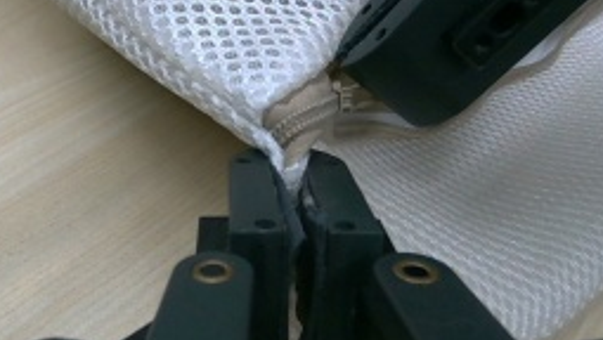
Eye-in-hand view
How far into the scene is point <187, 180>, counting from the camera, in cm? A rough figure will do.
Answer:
17 cm
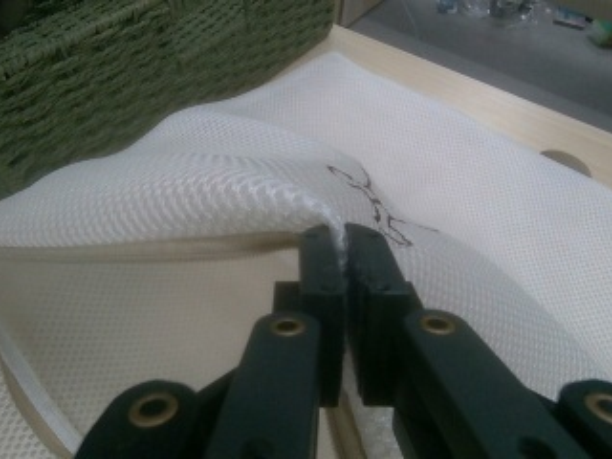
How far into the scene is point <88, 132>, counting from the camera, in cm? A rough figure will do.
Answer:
28 cm
